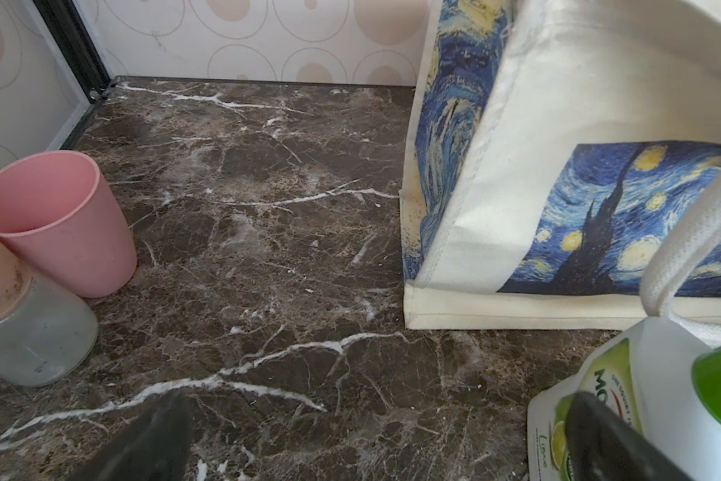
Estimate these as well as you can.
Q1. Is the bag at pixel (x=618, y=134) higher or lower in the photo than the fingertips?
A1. The bag at pixel (x=618, y=134) is higher in the photo.

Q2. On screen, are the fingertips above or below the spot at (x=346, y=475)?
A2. In the frame, the fingertips are above the spot at (x=346, y=475).

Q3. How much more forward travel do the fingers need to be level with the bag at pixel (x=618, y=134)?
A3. 119 mm or so.

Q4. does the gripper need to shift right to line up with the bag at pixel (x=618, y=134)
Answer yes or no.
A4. Yes.

